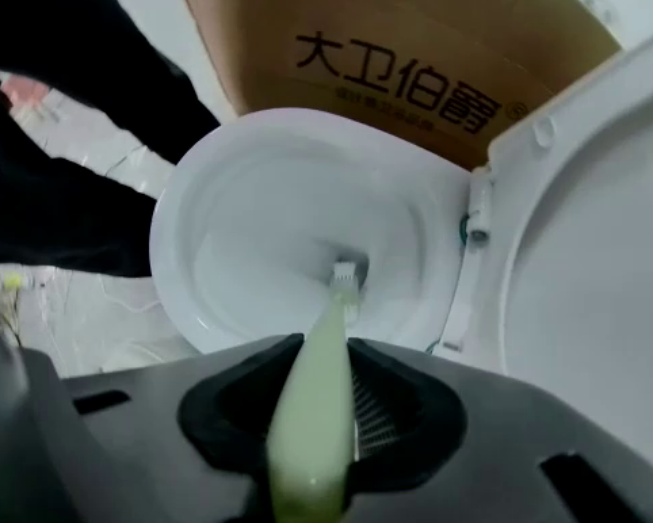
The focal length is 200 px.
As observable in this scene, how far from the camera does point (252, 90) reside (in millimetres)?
349

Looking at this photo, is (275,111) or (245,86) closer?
(275,111)

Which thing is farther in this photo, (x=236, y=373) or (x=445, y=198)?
(x=445, y=198)

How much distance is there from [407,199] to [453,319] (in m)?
0.180

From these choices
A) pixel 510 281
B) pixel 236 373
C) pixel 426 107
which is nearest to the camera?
pixel 236 373

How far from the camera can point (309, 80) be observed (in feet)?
0.963

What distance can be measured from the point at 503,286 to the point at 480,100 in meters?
0.282

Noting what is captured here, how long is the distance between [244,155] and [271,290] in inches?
8.58

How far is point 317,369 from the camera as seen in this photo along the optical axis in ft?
0.327

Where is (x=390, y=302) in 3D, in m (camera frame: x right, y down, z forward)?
(0.094, 0.061, 0.292)

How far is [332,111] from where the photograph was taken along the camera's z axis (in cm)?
34.9

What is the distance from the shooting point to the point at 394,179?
0.910 feet

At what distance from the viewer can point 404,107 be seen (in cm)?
28.2

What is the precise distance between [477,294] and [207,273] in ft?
1.103

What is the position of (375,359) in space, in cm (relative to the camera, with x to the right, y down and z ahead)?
(2.2, 4.4, 8.7)

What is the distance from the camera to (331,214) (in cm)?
37.2

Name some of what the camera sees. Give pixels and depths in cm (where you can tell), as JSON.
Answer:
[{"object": "toilet bowl", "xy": [241, 241], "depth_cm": 31.9}, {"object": "toilet brush", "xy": [327, 342]}]

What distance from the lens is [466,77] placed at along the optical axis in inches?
7.39
